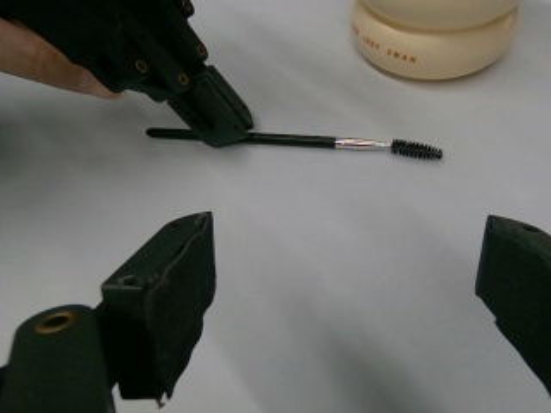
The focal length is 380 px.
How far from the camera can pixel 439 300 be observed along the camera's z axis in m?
0.147

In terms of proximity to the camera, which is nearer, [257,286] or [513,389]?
[513,389]

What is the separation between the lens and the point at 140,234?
0.194 meters

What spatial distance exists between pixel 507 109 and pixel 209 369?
203 millimetres

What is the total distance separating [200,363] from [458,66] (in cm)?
20.4

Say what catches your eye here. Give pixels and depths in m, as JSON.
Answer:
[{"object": "mascara wand", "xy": [290, 138], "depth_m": 0.210}]

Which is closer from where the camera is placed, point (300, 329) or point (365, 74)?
point (300, 329)

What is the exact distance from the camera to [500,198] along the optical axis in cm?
16.8

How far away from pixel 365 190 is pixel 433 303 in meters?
0.064

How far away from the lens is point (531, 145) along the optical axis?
0.183 meters

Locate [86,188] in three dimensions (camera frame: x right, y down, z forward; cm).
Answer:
(-10.5, -1.0, 22.0)

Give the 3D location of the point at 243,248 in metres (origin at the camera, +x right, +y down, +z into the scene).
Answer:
(-0.015, 0.020, 0.179)

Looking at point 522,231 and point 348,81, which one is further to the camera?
point 348,81

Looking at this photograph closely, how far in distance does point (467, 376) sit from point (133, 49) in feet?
0.609

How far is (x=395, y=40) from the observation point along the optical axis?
0.206m

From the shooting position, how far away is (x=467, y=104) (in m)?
0.206

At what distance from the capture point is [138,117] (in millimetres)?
248

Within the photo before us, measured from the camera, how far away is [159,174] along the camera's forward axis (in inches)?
8.50
